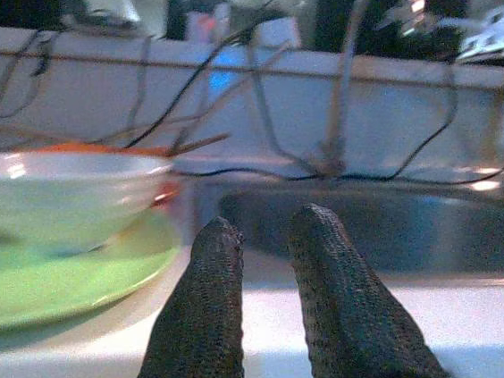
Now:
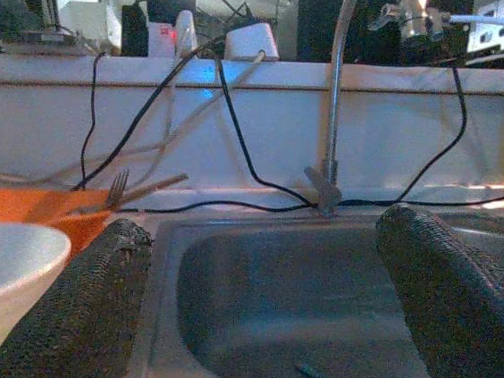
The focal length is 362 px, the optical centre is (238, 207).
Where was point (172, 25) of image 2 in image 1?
[210, 15]
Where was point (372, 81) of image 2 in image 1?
[377, 72]
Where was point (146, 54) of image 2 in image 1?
[187, 39]
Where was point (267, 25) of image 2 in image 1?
[292, 19]
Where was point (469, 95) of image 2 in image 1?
[459, 88]
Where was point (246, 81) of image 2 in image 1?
[271, 66]
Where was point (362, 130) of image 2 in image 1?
[367, 114]
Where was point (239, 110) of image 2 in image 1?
[264, 91]
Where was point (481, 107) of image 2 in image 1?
[469, 99]
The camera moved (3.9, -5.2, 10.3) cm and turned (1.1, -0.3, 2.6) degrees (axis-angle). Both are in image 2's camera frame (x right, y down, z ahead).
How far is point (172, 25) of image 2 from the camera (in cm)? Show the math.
Same point in image 1: (210, 15)
Lens distortion: small
With the camera's turn undone = (210, 15) rotated by (-1.1, 0.3, -2.6) degrees = (204, 25)
Shift in x = 204 - 172 = 32 px
Pixels from centre = 204 - 238 = -34 px
Depth = (focal length × move right - pixels from centre × move ahead) / shift = (362 × 3.9 - (-34) × 10.3) / 32 = (1411.8 - (-350.2)) / 32 = 1762 / 32 = 55.1 cm
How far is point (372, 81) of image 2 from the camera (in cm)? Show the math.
Same point in image 1: (377, 72)
Lens distortion: small
With the camera's turn undone = (377, 72) rotated by (-1.1, 0.3, -2.6) degrees = (372, 73)
Shift in y = 73 - 81 = -8 px, too small to triangulate
Estimated depth ≈ 55.0 cm
